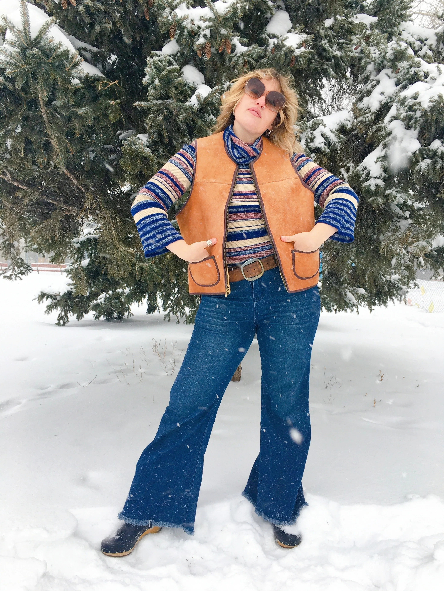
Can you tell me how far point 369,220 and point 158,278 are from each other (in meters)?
1.86

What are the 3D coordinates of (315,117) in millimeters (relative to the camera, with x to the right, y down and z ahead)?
(886, -1691, 3678)

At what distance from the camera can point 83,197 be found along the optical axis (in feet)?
9.75

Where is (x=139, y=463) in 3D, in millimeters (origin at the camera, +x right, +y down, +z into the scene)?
(-373, 760, 1761)

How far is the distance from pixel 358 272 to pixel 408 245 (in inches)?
50.3

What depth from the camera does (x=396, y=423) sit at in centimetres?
324

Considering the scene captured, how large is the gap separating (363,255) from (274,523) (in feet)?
8.04

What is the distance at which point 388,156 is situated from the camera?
2695 mm

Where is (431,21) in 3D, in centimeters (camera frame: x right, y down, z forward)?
(312, -410, 580)

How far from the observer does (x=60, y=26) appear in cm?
254

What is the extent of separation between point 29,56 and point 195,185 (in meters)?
0.99

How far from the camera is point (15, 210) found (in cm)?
282

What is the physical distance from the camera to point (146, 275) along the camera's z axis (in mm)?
3414

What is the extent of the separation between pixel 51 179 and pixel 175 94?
43.0 inches

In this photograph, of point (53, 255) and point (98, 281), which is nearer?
point (53, 255)

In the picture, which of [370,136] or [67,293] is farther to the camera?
[67,293]

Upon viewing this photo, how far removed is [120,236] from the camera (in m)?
3.00

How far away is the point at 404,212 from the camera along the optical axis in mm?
3115

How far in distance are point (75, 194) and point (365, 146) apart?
2.35 m

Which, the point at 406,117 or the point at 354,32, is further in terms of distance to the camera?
the point at 354,32

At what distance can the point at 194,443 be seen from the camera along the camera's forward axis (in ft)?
5.82

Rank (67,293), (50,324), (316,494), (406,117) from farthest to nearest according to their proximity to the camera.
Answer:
(50,324), (67,293), (406,117), (316,494)

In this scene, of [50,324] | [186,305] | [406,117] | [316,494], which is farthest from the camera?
[50,324]
